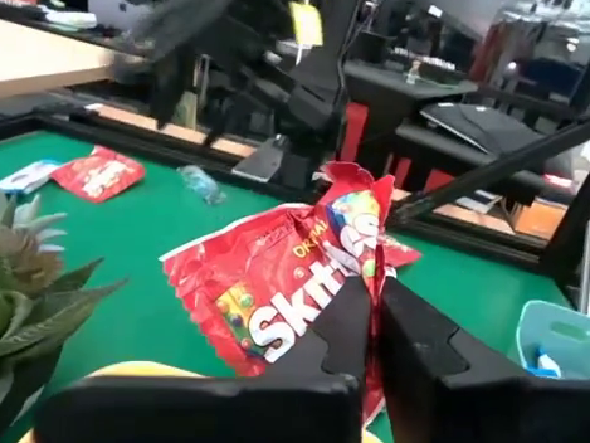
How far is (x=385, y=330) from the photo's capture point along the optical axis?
0.279 feet

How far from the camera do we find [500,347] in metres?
0.36

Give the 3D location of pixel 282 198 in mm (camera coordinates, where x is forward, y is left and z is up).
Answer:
(532, 15, 30)

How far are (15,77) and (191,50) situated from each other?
532mm

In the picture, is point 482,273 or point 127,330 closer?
point 127,330

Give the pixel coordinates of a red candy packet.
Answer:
(291, 290)

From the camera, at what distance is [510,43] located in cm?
300.5

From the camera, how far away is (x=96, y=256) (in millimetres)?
360

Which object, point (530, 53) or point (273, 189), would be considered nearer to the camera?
point (273, 189)

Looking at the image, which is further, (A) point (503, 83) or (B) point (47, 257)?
(A) point (503, 83)

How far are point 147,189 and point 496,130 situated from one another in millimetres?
709

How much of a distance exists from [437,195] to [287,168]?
0.19 metres

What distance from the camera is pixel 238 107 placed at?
321 millimetres

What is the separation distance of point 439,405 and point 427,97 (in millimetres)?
845

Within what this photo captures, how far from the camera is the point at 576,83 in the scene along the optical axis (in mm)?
2899

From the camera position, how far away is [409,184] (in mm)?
861

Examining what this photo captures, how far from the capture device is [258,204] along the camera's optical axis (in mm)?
510

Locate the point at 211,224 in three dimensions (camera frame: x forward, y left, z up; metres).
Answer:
(0.444, 0.088, -0.003)
